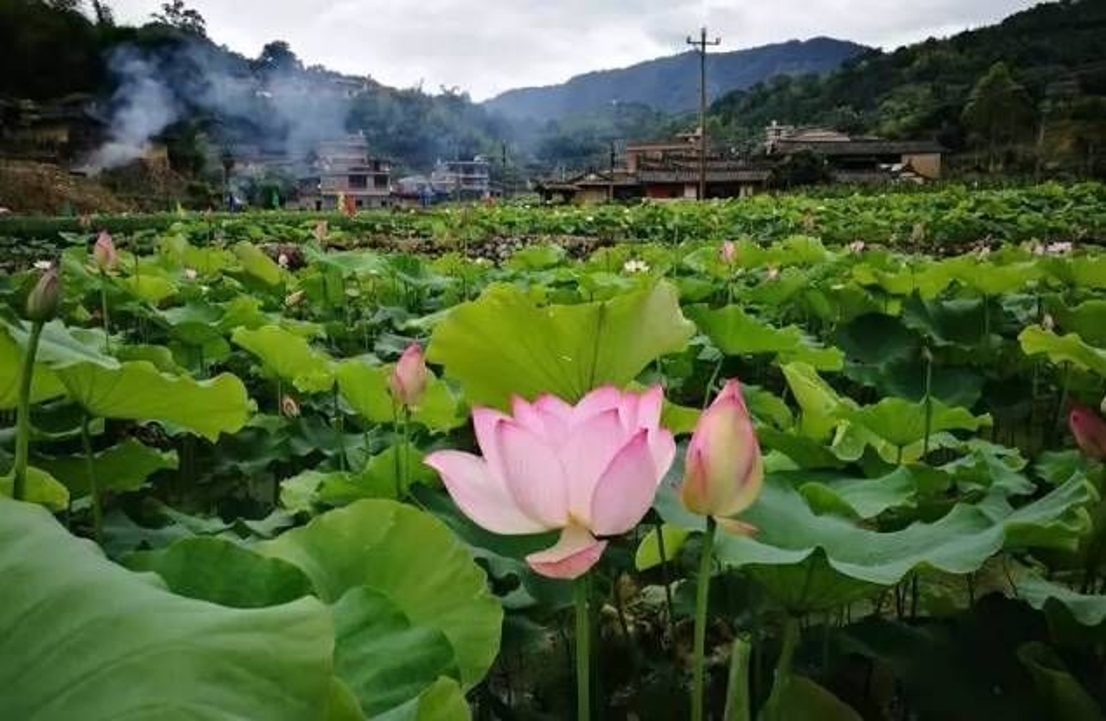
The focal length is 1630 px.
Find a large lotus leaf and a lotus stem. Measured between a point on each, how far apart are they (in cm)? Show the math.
Large lotus leaf: at (890, 547), depth ≈ 217.7 cm
Lotus stem: at (25, 413), depth ≈ 216.4 cm
Gap in the image plane ≈ 116.4 cm
Depth gap = 217.7 - 216.4 = 1.3 cm
Distance = √(gap in the image plane² + depth gap²) = √(116.4² + 1.3²) = 116.4 cm
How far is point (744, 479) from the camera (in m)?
2.130
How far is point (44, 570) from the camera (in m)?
2.096
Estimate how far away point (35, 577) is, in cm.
209.5
